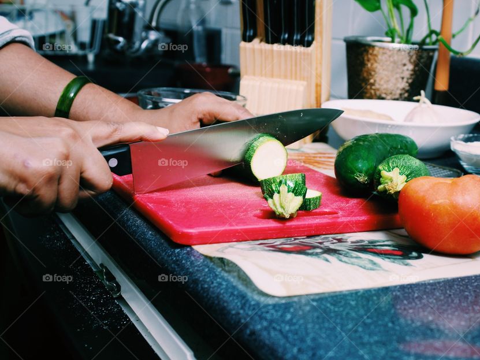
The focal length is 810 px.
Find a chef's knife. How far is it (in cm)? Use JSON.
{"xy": [208, 148], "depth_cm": 82.5}
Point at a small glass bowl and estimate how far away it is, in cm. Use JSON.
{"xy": [177, 96], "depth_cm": 108.6}
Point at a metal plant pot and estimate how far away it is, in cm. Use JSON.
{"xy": [387, 67], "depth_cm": 107.2}
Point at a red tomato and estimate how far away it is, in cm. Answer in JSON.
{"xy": [451, 213], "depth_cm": 67.5}
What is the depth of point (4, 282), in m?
1.031
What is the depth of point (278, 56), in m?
1.056
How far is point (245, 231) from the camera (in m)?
0.719
